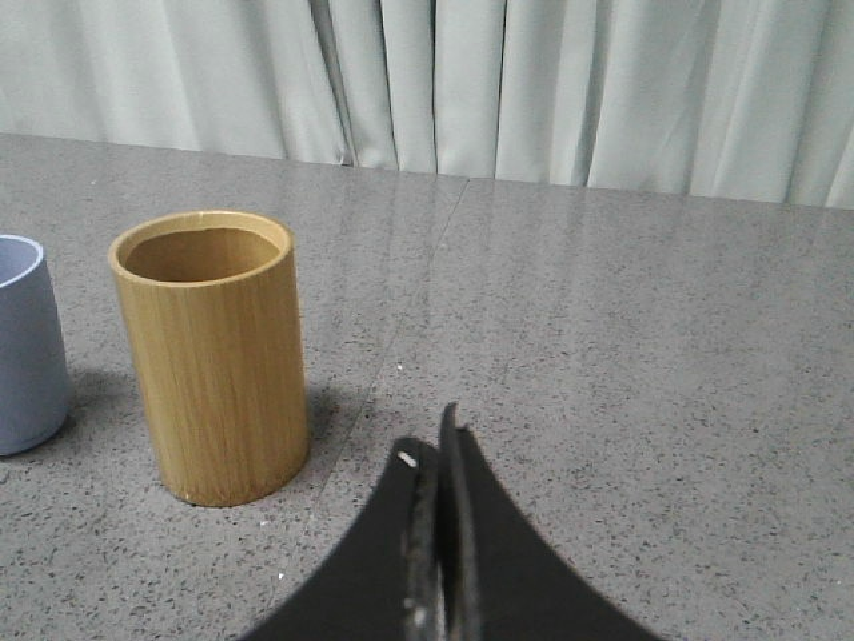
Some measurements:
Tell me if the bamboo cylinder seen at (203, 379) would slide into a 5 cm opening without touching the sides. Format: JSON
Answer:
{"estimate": false}
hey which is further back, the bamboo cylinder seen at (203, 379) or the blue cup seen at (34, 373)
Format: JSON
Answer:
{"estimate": "blue cup"}
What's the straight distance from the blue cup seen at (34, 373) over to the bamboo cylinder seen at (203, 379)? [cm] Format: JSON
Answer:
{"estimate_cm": 12.4}
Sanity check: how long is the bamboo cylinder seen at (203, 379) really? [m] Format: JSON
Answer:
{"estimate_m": 0.150}
